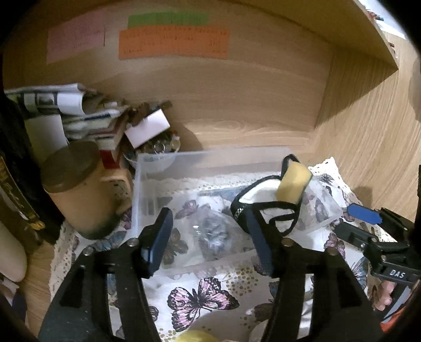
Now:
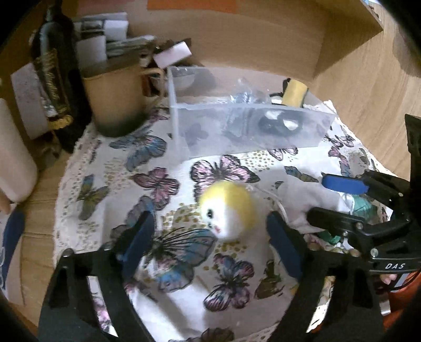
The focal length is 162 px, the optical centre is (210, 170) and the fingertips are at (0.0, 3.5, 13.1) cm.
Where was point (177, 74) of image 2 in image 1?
[152, 159]
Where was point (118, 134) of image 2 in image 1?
[93, 237]
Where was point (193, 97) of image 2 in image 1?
[173, 181]
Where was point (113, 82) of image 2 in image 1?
[74, 199]
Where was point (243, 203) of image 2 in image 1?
out of view
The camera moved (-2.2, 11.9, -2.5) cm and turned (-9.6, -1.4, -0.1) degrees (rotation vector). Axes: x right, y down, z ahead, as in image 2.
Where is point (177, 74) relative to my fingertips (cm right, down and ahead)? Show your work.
Same point in image 1: (152, 159)
Lens distortion: too large to triangulate
Depth ~ 24.2 cm
Right of the camera ~ -5.6 cm
Down from the camera ~ -16.8 cm
From the fingertips = (right, down, depth) - fingertips = (-5.6, -16.8, 24.2) - (0.0, 3.5, 13.1) = (-5.6, -20.3, 11.1) cm
Between the fingers? no
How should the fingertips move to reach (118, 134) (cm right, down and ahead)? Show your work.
Same point in image 1: (93, 237)
Lens distortion: too large to triangulate
Depth ~ 21.1 cm
Right of the camera ~ -13.8 cm
Down from the camera ~ -5.4 cm
From the fingertips = (right, down, depth) - fingertips = (-13.8, -5.4, 21.1) - (0.0, 3.5, 13.1) = (-13.8, -8.9, 8.0) cm
Between the fingers? no
